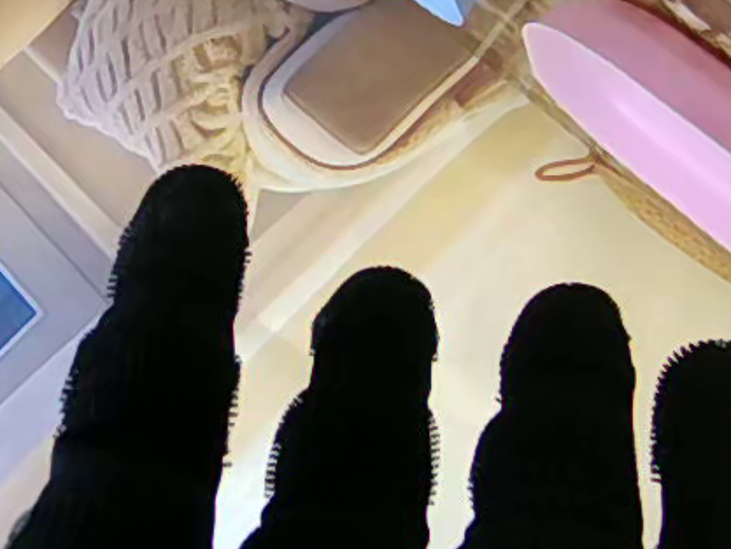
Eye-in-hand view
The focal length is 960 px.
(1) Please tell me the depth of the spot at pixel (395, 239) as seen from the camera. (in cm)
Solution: Approximately 67.2 centimetres.
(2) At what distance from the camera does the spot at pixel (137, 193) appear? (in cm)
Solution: Depth: 65.5 centimetres.
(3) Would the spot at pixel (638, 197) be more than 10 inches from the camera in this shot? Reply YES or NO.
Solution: YES
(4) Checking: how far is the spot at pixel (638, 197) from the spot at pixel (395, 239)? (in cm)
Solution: Estimated: 15.9 centimetres.
